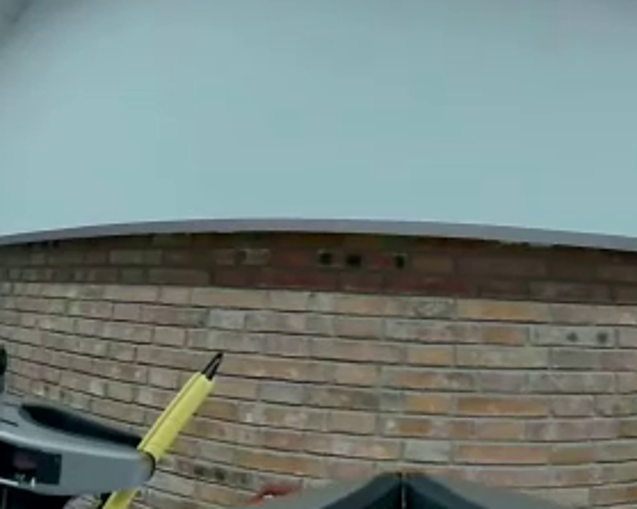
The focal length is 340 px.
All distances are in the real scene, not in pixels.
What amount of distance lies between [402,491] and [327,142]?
801 millimetres

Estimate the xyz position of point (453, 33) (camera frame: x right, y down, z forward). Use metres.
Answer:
(0.333, -0.621, 0.828)

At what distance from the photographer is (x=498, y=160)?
0.693 metres

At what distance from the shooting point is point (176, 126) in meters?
0.965

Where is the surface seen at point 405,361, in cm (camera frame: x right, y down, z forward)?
(19.6, 25.0, 75.8)

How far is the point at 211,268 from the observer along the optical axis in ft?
3.208

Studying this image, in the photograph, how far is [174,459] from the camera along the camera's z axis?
2.799 ft

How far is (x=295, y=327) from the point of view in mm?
859

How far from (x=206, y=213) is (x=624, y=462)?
119.1 cm

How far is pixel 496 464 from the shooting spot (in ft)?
2.048

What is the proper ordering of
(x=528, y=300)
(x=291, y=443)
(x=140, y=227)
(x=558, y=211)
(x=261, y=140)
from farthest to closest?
1. (x=140, y=227)
2. (x=261, y=140)
3. (x=291, y=443)
4. (x=528, y=300)
5. (x=558, y=211)

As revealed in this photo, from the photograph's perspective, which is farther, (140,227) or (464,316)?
(140,227)

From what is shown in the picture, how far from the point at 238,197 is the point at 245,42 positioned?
0.520m

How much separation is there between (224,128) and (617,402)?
120.9cm

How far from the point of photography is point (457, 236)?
74.0 centimetres

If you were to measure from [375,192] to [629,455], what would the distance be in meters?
0.887

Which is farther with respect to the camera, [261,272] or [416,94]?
[261,272]

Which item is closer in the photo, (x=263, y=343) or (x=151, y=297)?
(x=263, y=343)

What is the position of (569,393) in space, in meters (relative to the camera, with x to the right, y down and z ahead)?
(0.571, 0.321, 0.617)

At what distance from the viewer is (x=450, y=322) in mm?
753

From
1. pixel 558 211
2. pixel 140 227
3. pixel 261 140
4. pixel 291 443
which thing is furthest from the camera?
pixel 140 227

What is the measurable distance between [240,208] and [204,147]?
22.5cm

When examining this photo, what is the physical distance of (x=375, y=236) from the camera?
868mm
